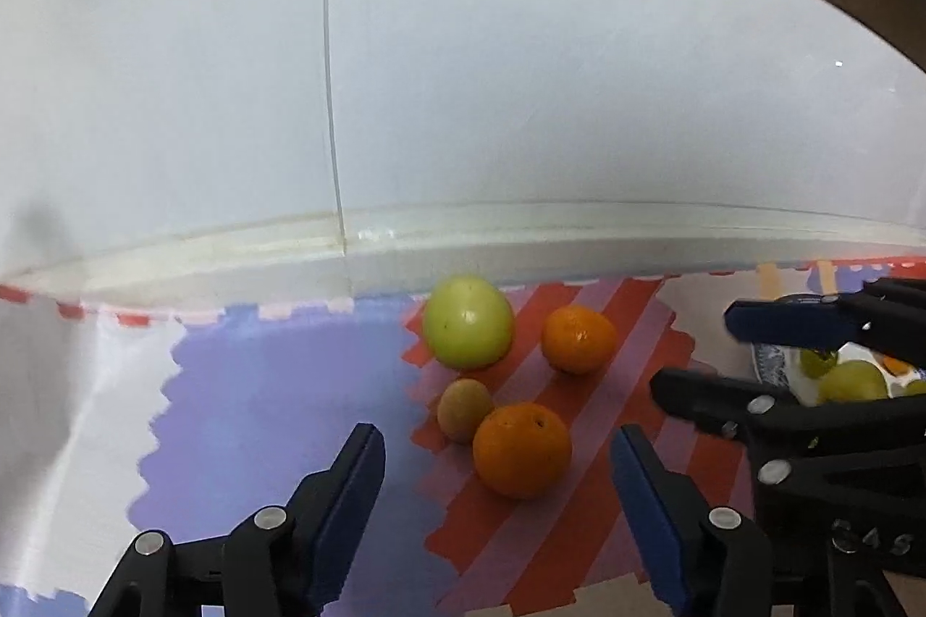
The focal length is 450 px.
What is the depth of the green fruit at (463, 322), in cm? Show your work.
Actual size ≈ 4.7 cm
Edges: (422, 322), (513, 322)
Size in pixels = 513 - 422 = 91 px
Distance = focal length · actual size / size in pixels = 450 · 4.7 / 91 = 23.2 cm
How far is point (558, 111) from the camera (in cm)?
23.1
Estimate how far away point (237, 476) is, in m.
0.173
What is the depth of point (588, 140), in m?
0.246
